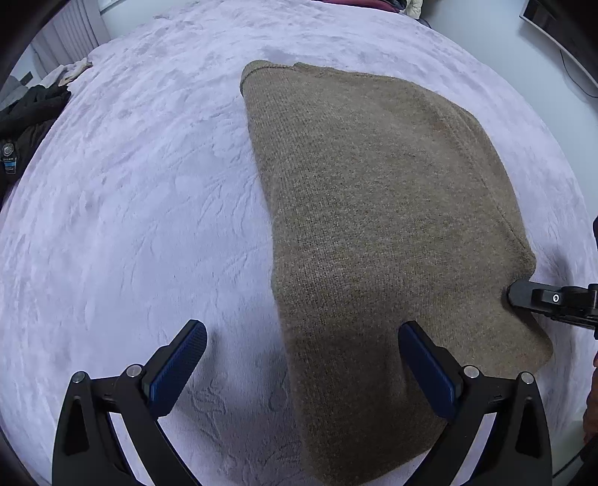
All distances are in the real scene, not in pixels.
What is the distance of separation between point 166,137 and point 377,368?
291 millimetres

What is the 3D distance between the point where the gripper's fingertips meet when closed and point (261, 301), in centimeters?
3.5

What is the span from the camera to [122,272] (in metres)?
0.16

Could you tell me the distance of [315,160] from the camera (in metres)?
0.13

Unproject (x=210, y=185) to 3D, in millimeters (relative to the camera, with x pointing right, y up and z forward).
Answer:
(-80, 60, 181)

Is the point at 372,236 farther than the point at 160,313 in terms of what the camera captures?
No

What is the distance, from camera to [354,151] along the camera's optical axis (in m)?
0.14

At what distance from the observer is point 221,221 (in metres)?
0.17

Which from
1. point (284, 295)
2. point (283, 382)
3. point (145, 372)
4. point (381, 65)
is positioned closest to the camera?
point (145, 372)

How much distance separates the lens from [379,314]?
0.11 metres

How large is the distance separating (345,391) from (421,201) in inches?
4.83

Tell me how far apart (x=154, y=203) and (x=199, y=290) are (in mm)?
97

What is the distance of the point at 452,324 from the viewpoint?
11.9 centimetres

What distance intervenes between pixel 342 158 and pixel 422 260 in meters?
0.08

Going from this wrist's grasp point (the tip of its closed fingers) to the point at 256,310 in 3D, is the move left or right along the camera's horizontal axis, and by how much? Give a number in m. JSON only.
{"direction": "left", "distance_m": 0.031}

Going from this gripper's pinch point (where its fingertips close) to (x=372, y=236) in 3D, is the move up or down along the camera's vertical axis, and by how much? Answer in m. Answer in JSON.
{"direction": "up", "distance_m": 0.046}

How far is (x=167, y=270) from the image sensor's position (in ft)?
0.52

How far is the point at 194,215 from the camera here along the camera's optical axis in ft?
0.57

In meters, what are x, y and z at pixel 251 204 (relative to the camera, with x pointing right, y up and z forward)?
(-0.041, 0.040, 0.177)

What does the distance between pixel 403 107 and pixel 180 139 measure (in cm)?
22.6

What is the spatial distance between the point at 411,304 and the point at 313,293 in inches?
2.26

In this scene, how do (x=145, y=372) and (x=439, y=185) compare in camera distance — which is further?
(x=439, y=185)

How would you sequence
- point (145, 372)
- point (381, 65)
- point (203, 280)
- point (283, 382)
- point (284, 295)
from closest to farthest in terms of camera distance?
point (145, 372), point (284, 295), point (283, 382), point (203, 280), point (381, 65)

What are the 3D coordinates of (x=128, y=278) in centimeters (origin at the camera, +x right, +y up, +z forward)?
(-14.9, -1.9, 15.5)

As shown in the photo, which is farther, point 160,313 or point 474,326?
point 160,313

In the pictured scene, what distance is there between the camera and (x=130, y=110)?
0.23 metres

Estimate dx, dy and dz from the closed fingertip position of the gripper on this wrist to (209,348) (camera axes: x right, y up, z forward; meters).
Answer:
(-0.064, -0.028, 0.009)
